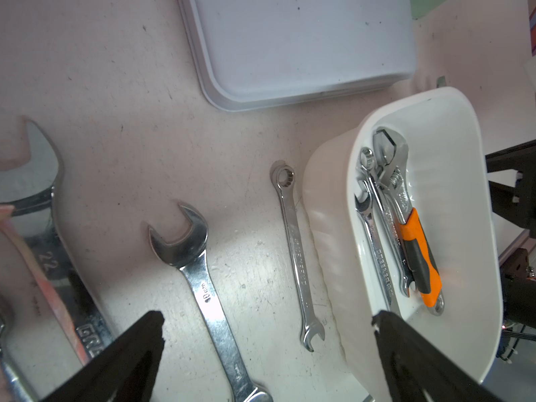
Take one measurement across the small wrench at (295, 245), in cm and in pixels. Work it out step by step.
Real size ~ 14.3 cm
Edge pixels: (280, 161), (313, 336)
Size in the image = sqrt((313 - 280)**2 + (336 - 161)**2) = 178 px
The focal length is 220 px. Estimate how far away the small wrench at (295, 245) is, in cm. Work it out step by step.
Distance from the camera = focal length * real size / size in the image = 220 * 14.3 / 178 = 17.7 cm
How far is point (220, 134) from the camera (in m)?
0.156
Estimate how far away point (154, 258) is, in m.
0.141
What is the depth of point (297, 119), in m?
0.184
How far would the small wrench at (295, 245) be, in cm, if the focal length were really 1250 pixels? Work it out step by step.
Distance from the camera = focal length * real size / size in the image = 1250 * 14.3 / 178 = 100.4 cm
